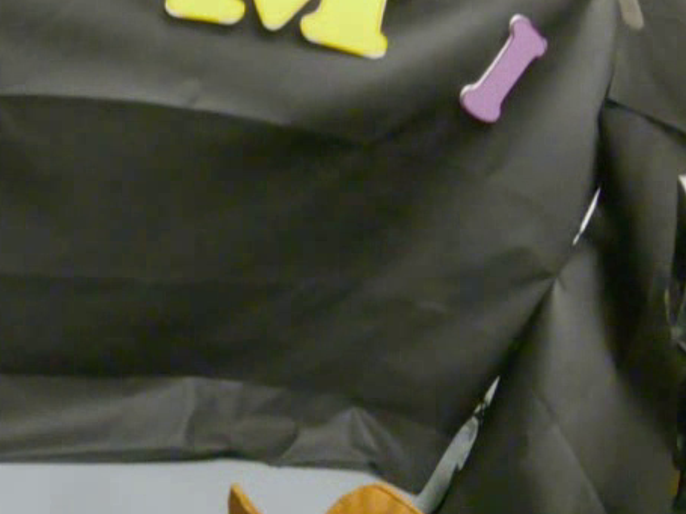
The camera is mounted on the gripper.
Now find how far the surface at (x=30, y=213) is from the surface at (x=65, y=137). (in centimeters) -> Close to 13.1 cm.
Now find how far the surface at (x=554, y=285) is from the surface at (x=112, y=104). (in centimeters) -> Close to 84.6 cm.
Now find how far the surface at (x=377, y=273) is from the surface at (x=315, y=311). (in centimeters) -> Close to 13.0 cm.
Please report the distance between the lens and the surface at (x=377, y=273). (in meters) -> It's 0.821 m away.
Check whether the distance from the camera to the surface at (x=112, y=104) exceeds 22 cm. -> Yep
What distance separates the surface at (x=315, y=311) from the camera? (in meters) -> It's roughly 0.816 m from the lens.
